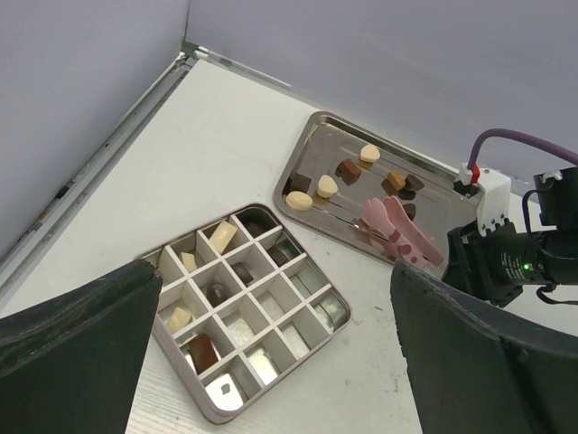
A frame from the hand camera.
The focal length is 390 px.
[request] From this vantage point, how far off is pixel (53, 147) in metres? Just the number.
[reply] 0.470
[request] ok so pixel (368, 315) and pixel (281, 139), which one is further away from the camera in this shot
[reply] pixel (281, 139)
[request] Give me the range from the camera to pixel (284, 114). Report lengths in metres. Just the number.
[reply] 0.684
